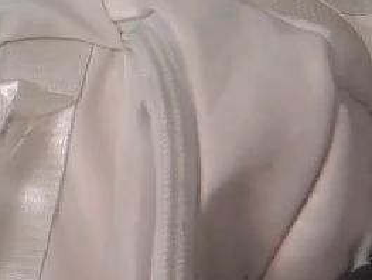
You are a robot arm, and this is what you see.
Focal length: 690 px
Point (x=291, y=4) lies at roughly 440 millimetres from the camera.
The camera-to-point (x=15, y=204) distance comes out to 304 millimetres.
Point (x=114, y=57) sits 329 millimetres from the camera.
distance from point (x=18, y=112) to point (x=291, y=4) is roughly 201 millimetres
